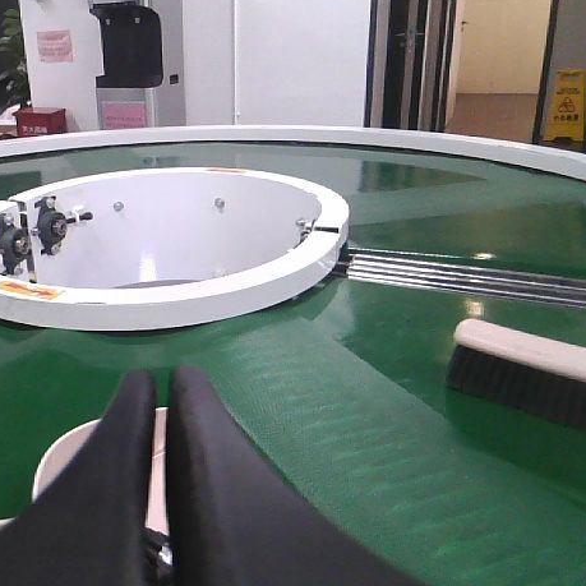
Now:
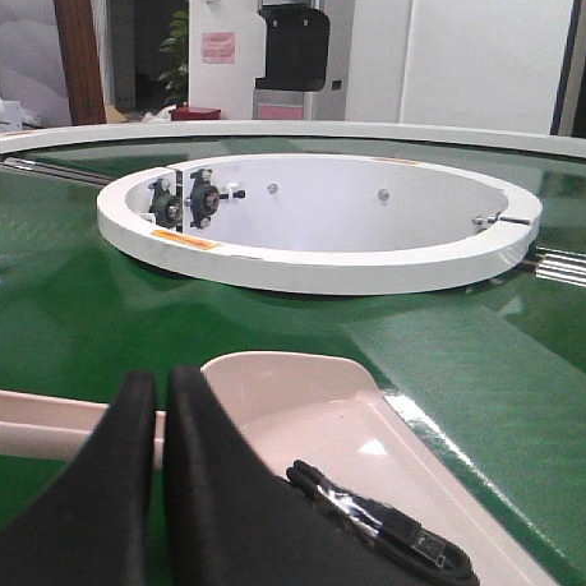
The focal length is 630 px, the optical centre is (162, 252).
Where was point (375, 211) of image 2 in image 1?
[215, 218]
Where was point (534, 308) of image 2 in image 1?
[345, 313]
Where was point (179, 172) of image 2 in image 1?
[22, 204]
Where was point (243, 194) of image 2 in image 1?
[89, 216]
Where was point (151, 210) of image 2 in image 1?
out of view
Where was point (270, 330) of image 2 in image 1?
[118, 375]
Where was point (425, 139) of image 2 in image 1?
[254, 138]
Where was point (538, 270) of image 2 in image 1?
[349, 271]
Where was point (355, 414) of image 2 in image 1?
hidden
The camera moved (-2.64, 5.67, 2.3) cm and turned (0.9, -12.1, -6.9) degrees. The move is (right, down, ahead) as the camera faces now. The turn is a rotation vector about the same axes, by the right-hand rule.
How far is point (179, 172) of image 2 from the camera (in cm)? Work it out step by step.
Same point in image 1: (22, 204)
Lens distortion: small
Without the rotation = (22, 204) rotated by (-0.9, 12.1, 6.9) degrees = (163, 207)
Shift in y = 207 − 172 = 35 px
Pixels from centre = 207 − 252 = -45 px
Depth = (focal length × move down − pixels from centre × move ahead) ÷ shift = (630 × 5.67 − (-45) × 2.3) ÷ 35 = (3572.1 − (-103.5)) ÷ 35 = 3675.6 ÷ 35 = 105.0 cm
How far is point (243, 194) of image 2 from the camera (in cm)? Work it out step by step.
Same point in image 1: (89, 216)
Lens distortion: small
Without the rotation = (89, 216) rotated by (-0.9, 12.1, 6.9) degrees = (226, 226)
Shift in y = 226 − 194 = 32 px
Pixels from centre = 226 − 252 = -26 px
Depth = (focal length × move down − pixels from centre × move ahead) ÷ shift = (630 × 5.67 − (-26) × 2.3) ÷ 32 = (3572.1 − (-59.8)) ÷ 32 = 3631.9 ÷ 32 = 113.5 cm
